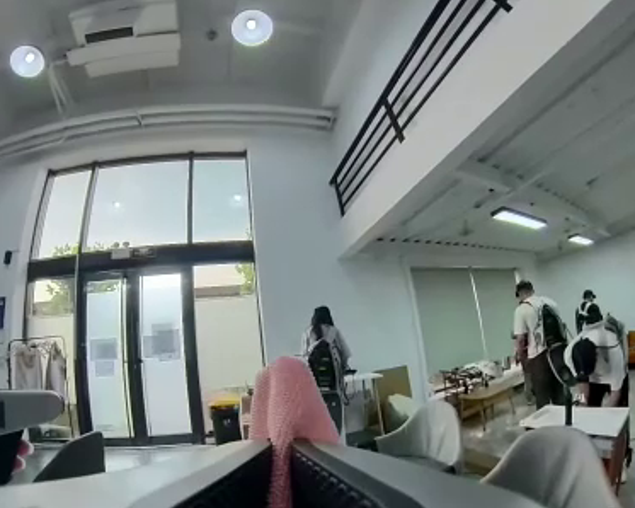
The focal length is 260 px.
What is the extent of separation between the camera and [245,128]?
12.930 ft

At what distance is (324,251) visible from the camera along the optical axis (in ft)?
11.69

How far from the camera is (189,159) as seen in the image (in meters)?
3.81

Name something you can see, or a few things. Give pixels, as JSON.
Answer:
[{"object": "pink cloth", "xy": [281, 471]}]

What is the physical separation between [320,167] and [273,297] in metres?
2.18

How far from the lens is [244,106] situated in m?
3.57

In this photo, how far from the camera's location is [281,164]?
3951mm

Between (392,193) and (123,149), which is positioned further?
(123,149)

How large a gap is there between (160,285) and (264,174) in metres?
2.16

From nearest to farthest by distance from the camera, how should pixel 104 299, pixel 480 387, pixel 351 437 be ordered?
pixel 351 437 < pixel 104 299 < pixel 480 387

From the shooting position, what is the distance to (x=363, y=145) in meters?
3.24

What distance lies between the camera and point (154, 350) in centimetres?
265.7

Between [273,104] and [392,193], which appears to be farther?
[273,104]

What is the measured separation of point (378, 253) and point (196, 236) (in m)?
2.60

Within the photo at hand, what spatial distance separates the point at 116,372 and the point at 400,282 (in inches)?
160.48

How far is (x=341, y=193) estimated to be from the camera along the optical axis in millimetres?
3804

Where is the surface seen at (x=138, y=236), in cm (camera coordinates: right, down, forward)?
(-243.9, -34.8, 313.7)

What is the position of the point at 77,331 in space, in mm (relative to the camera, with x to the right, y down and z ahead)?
(-3048, 835, 2370)
